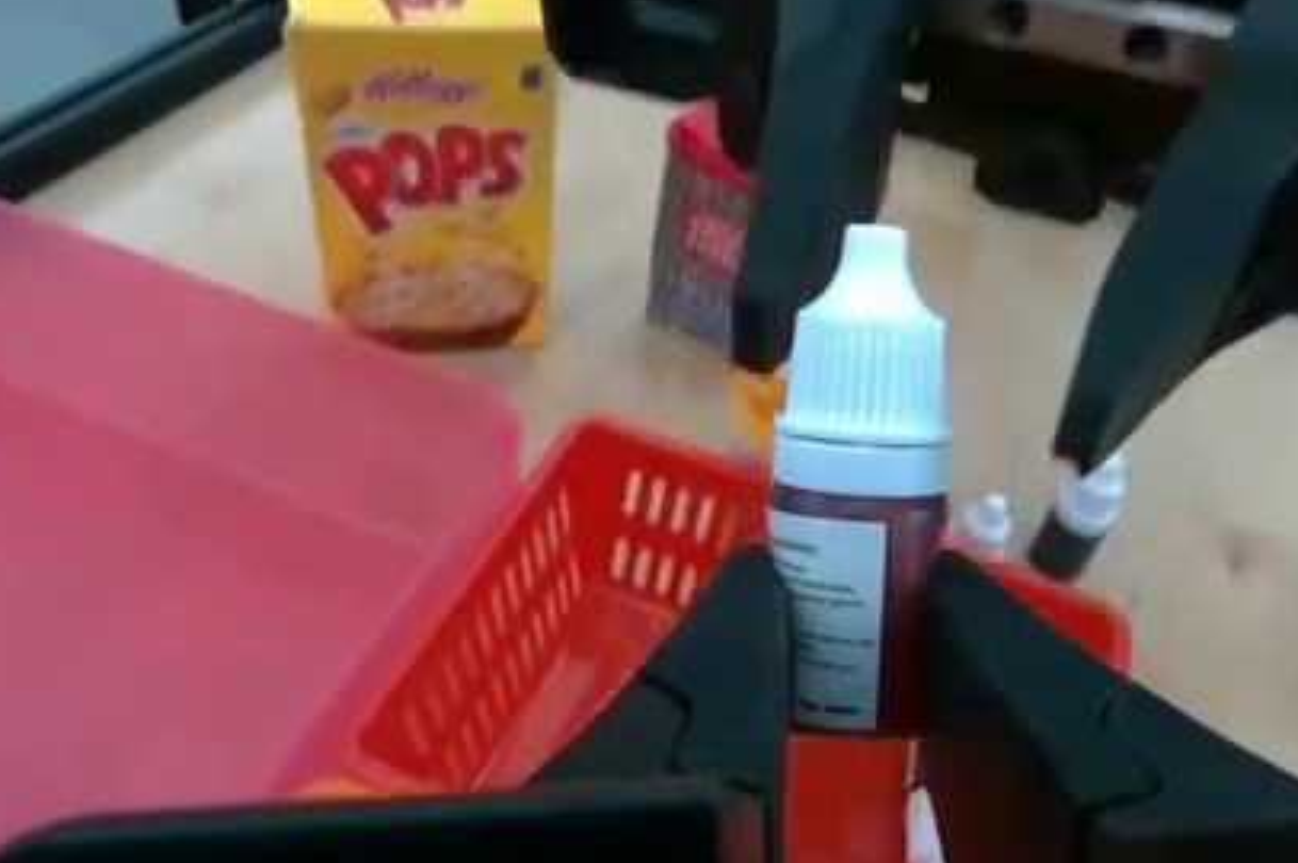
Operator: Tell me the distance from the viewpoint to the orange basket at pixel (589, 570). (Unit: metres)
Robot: roughly 0.29 m
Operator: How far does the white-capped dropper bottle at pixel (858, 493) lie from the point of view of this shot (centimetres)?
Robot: roughly 9 cm
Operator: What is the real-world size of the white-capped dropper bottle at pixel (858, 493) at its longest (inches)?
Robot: roughly 2 in
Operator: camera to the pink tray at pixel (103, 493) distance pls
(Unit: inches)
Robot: roughly 12 in
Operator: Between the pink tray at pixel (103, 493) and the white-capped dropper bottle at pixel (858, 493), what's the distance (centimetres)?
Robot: roughly 28 cm
